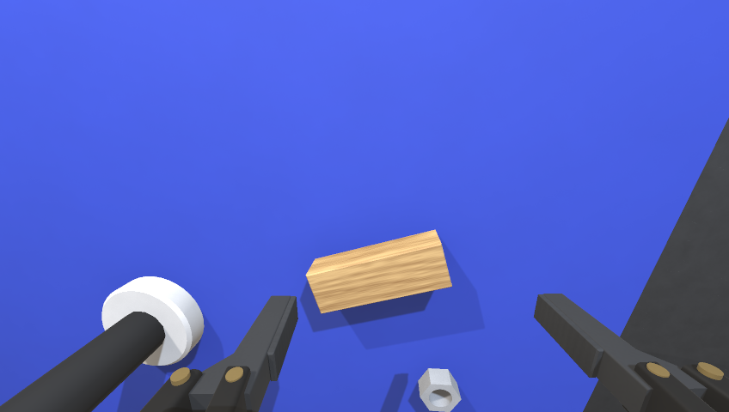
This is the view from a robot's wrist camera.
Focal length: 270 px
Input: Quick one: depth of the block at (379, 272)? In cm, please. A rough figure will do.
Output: 20 cm
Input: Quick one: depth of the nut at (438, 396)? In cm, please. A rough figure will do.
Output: 26 cm
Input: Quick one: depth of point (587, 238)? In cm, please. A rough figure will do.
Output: 21 cm
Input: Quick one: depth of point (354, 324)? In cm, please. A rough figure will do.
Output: 25 cm
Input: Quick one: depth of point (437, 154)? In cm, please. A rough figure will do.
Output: 20 cm
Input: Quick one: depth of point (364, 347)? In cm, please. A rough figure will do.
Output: 26 cm
